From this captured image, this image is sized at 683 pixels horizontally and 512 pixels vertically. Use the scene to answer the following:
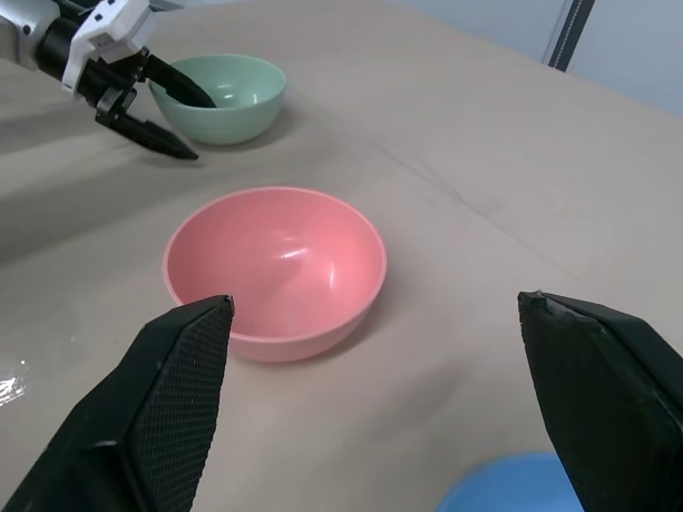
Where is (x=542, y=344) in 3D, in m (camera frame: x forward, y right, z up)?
(0.090, 0.041, -0.018)

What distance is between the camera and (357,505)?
0.729 ft

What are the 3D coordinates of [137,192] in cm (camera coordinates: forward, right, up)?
(38.4, -17.9, 5.6)

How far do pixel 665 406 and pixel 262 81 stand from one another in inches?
19.34

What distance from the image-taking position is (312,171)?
16.68 inches

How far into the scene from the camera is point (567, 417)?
0.080 meters

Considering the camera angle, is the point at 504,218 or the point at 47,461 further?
the point at 504,218

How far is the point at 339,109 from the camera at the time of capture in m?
0.516

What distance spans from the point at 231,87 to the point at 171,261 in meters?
0.302

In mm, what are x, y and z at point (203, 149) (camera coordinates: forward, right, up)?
(434, -137, 105)

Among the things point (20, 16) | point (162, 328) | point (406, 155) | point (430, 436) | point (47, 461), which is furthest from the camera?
point (406, 155)

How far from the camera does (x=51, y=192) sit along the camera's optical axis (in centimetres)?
37.3

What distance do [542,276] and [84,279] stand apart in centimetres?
34.6

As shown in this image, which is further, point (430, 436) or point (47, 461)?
point (430, 436)

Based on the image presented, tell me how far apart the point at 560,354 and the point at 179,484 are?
71 mm

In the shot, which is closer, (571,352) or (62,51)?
(571,352)

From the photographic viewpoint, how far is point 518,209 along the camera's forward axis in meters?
0.413

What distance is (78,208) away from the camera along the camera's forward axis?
1.190 feet

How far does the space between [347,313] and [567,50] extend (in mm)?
810

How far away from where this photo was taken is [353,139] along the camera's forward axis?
0.472 m

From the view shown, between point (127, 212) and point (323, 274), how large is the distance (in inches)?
7.00

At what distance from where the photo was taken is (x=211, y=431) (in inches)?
3.41

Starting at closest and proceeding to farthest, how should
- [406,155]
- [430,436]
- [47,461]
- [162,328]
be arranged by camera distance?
1. [47,461]
2. [162,328]
3. [430,436]
4. [406,155]
